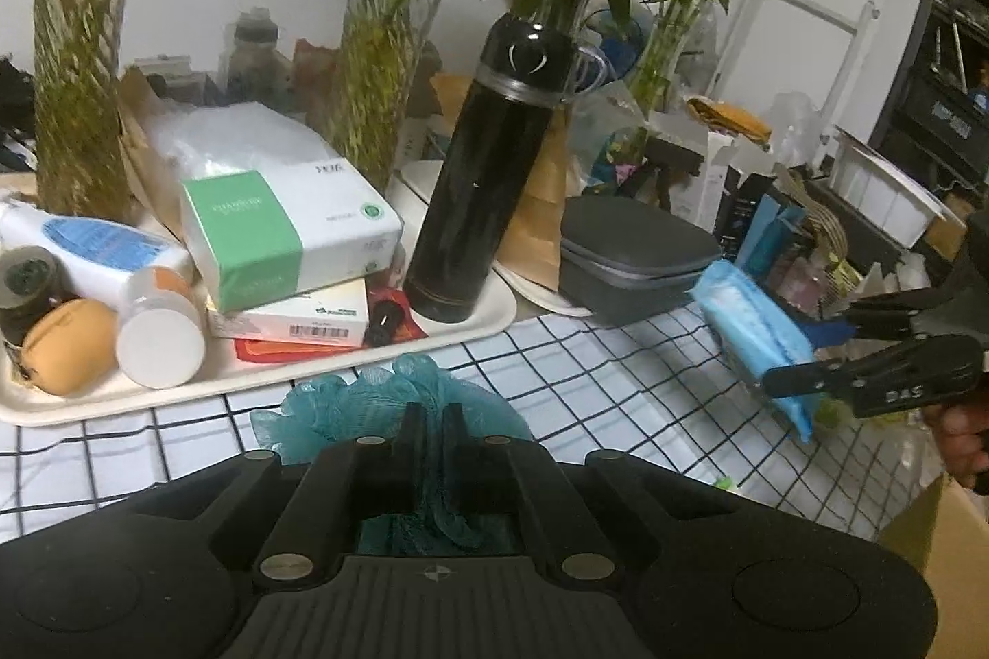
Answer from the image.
Tell me the width of the flask seen at (481, 171) in the real world.
A. 6.0cm
B. 2.7cm
C. 4.0cm
-> A. 6.0cm
What's the as-the-crow-flies distance from the flask seen at (481, 171) to the tray seen at (234, 384)?
A. 21.5cm
B. 12.5cm
C. 7.3cm
-> A. 21.5cm
whats closer to the camera the tray seen at (234, 384) or the flask seen at (481, 171)
A. the flask
B. the tray
-> B. the tray
